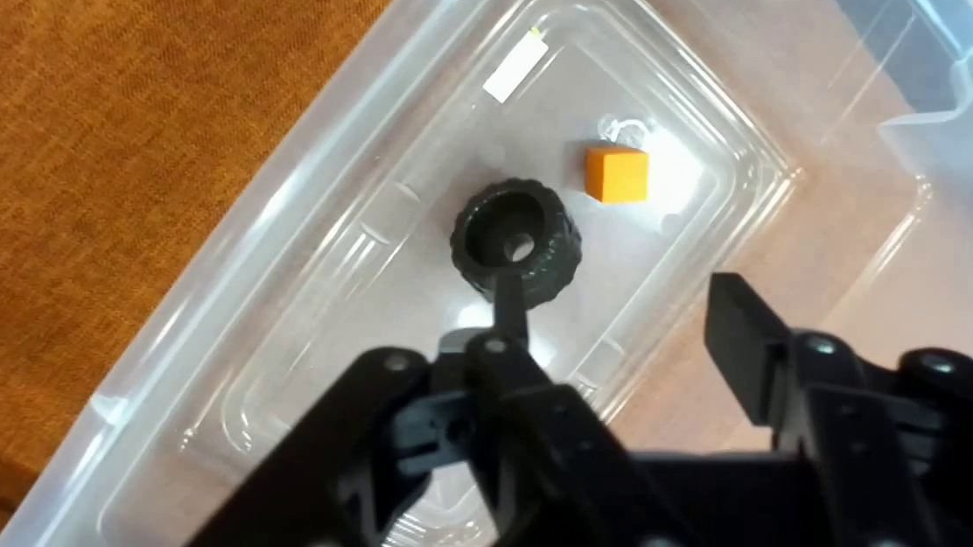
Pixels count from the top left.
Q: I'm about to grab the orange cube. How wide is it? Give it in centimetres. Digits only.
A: 3.2
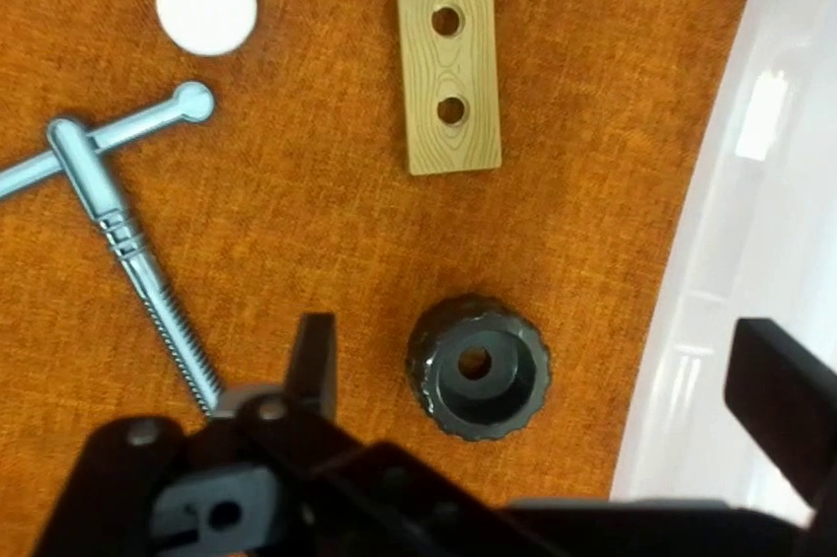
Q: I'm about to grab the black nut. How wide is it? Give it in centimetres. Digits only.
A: 5.8
